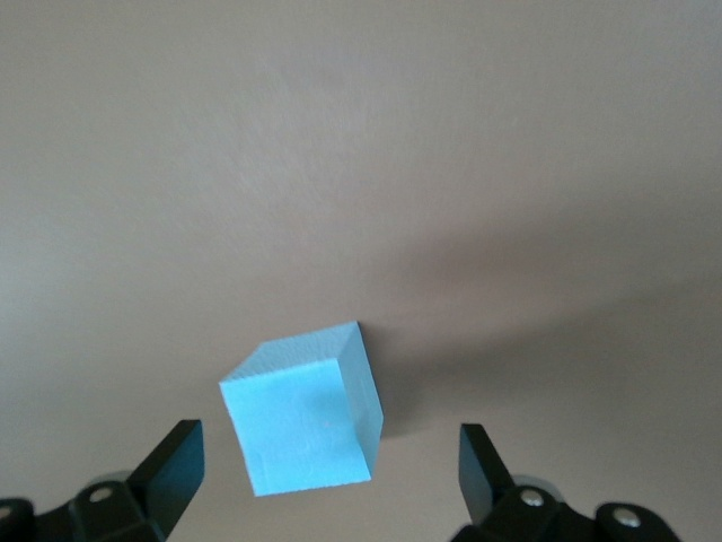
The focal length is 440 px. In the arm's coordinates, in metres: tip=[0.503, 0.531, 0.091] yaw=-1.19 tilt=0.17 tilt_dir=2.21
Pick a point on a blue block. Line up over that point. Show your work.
Blue block: pixel (301, 398)
Spot straight below the gripper: (350, 395)
Gap right in the image: about -0.021 m
Gap up in the image: about 0.001 m
Image right, in the arm's axes = (cos(yaw), sin(yaw)) = (cos(-1.19), sin(-1.19)) = (0.372, -0.928)
Image up, in the arm's axes = (-sin(yaw), cos(yaw)) = (0.928, 0.372)
Move = gap right * image right + gap up * image up = -0.021 * (0.372, -0.928) + 0.001 * (0.928, 0.372) = (-0.007, 0.020) m
New position = tip + move = (0.503, 0.531) + (-0.007, 0.020) = (0.496, 0.551) m
Distance to move = sqrt((-0.007)^2 + 0.020^2) = 0.021 m
Lined up before moving (within 0.02 m)? 0.021 >= 0.02, so no
